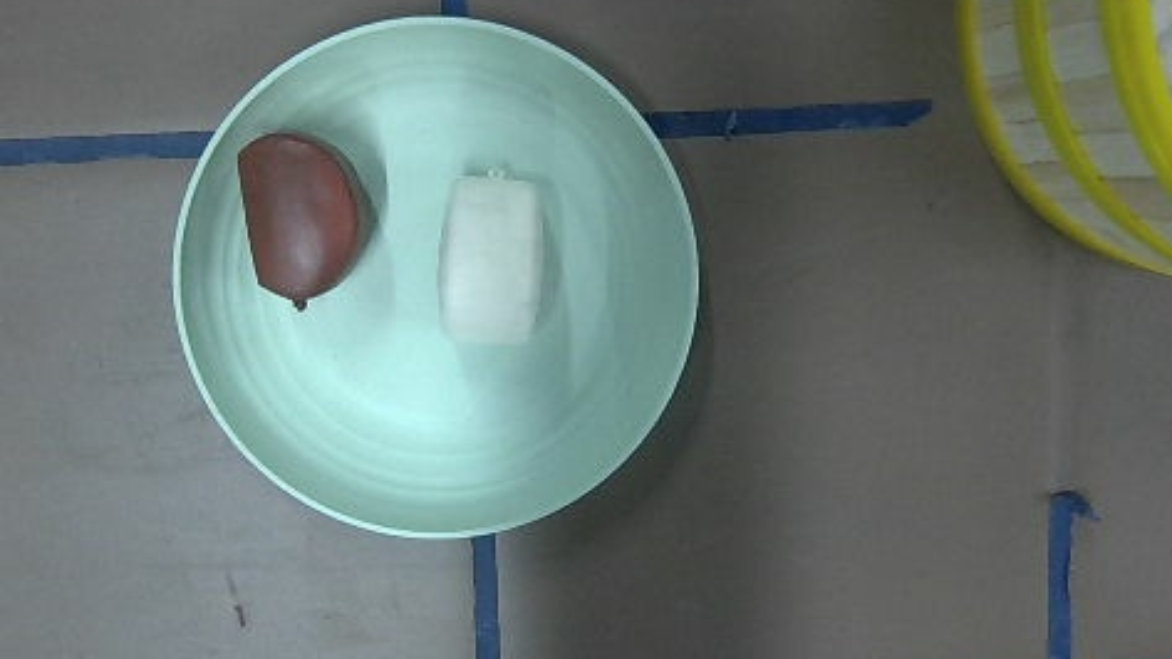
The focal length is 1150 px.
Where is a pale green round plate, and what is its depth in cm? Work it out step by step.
Position in the image: (402, 432)
Opposite edges: (174, 277), (697, 277)
Size in the image = 697 - 174 = 523 px
Real size ≈ 20.0 cm
Depth = focal length × real size / size in the image = 1150 × 20.0 / 523 = 44.0 cm
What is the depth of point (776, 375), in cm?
47.1
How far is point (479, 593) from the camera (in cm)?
48.1
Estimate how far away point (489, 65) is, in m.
0.441
